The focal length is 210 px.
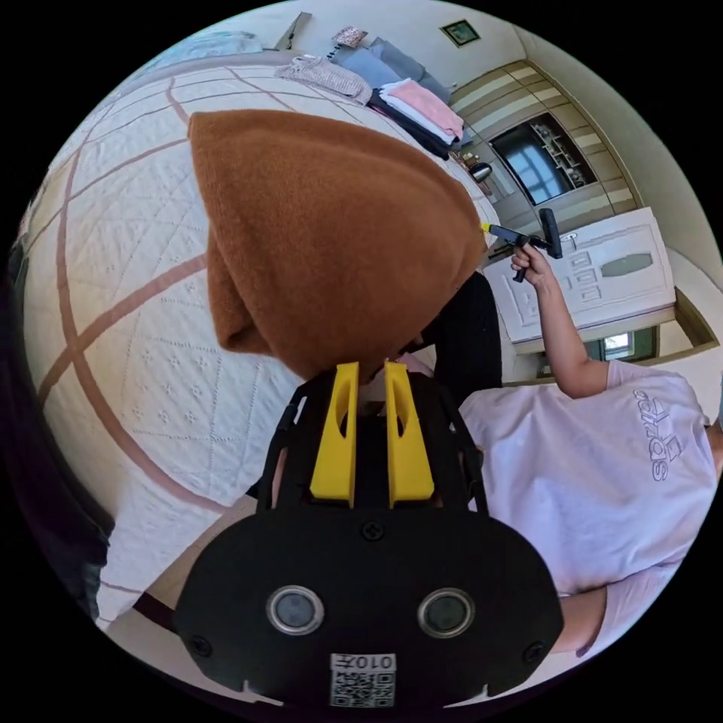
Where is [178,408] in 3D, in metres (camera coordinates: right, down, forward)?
(-0.127, 0.027, 0.108)

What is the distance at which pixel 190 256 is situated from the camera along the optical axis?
0.113 metres

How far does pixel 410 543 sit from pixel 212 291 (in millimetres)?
162

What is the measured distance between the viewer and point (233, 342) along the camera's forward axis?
0.123 meters

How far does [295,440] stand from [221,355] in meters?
0.099

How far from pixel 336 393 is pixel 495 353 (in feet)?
1.861

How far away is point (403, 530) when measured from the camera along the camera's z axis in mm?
46

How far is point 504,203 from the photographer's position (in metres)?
2.330

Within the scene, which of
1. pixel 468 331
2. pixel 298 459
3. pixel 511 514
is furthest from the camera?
pixel 468 331

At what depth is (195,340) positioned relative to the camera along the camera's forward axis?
11.8 cm

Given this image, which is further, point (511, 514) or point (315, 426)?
point (511, 514)

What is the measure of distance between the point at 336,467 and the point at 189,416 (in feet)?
0.392

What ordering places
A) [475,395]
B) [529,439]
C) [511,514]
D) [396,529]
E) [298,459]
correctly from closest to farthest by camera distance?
1. [396,529]
2. [298,459]
3. [511,514]
4. [529,439]
5. [475,395]

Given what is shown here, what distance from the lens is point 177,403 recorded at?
0.354ft

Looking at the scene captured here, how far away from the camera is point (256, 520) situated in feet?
0.153

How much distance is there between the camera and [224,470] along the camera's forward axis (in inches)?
5.34

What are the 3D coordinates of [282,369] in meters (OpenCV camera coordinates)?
(-0.066, 0.000, 0.162)

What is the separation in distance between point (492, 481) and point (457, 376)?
303 millimetres

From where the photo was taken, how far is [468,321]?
0.516m

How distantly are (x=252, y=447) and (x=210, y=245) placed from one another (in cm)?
15.9

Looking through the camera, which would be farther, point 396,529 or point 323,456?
point 323,456

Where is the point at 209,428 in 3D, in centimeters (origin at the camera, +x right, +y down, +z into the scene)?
(-11.1, 4.3, 12.4)

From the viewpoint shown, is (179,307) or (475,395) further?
(475,395)
